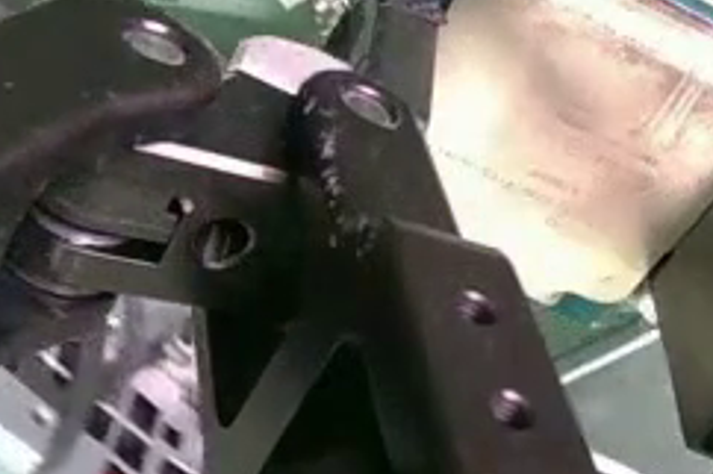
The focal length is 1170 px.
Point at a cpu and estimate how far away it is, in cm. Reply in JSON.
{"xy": [599, 128], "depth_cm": 14.4}
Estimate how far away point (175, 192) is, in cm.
10.0
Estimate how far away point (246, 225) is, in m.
0.104
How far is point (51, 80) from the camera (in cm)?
9.2
